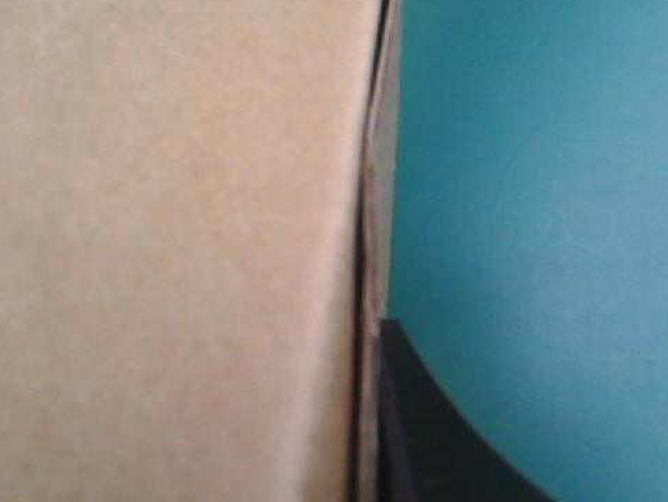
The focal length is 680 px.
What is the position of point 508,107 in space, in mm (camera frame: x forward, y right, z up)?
(263, 68, 56)

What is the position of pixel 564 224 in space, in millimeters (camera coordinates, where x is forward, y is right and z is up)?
(248, 83, 10)

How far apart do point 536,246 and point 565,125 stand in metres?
0.05

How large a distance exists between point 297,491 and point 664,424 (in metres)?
0.19

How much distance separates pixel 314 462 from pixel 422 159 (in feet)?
0.67

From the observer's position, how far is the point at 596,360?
0.23 metres

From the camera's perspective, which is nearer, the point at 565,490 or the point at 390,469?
the point at 390,469

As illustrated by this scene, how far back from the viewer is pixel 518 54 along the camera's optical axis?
0.27 metres

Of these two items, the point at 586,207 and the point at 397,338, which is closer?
the point at 397,338

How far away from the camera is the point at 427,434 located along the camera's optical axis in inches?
3.36

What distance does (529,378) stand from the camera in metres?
0.24

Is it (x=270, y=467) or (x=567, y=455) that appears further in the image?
(x=567, y=455)

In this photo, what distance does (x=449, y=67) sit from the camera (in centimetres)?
27.3

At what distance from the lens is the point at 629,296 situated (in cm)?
23.5

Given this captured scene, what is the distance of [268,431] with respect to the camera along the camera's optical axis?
0.07 meters

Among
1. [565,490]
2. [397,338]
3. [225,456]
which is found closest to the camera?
[225,456]

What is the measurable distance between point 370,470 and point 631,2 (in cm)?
23.2

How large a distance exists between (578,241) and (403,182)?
0.07 metres

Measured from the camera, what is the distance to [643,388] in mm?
230

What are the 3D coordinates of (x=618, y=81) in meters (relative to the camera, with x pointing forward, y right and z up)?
(0.253, 0.107, 0.063)

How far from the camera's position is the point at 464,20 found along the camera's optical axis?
27.5 cm

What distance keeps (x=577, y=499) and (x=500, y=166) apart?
116 millimetres

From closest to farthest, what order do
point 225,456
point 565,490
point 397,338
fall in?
1. point 225,456
2. point 397,338
3. point 565,490
